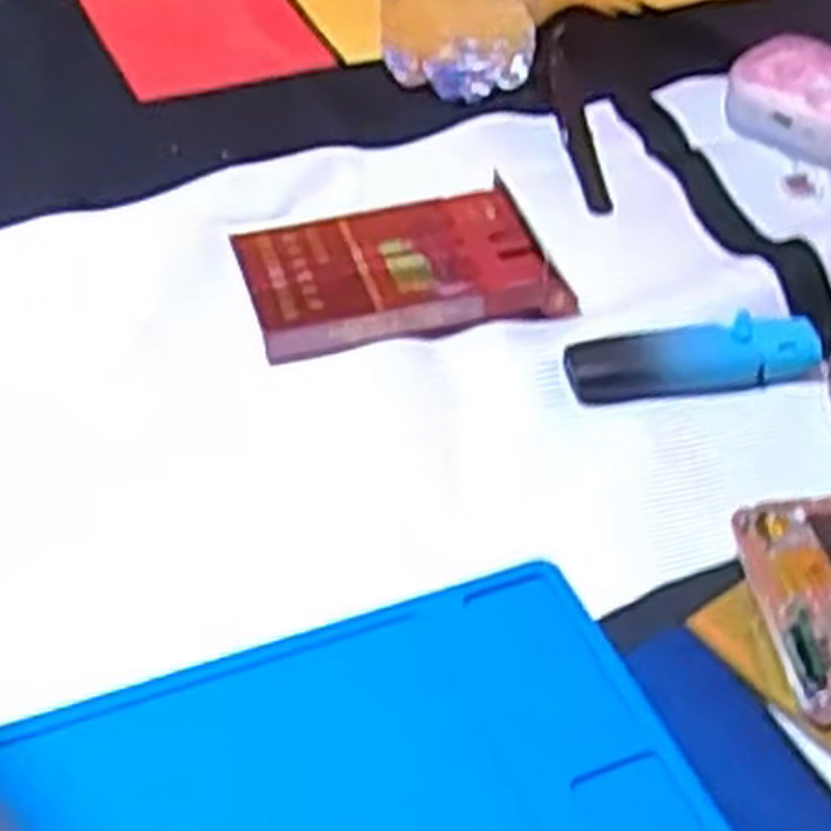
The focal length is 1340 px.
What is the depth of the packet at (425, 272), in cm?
45.3
